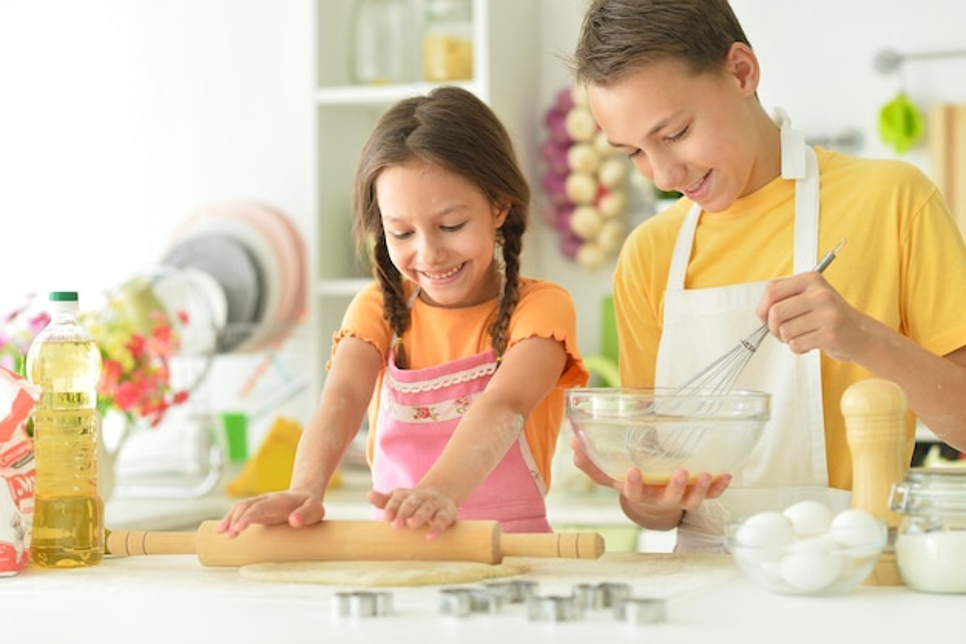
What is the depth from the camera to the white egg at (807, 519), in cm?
187.4
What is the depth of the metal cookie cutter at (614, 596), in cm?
181.0
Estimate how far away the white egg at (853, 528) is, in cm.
183.4
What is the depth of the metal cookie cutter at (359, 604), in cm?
181.2
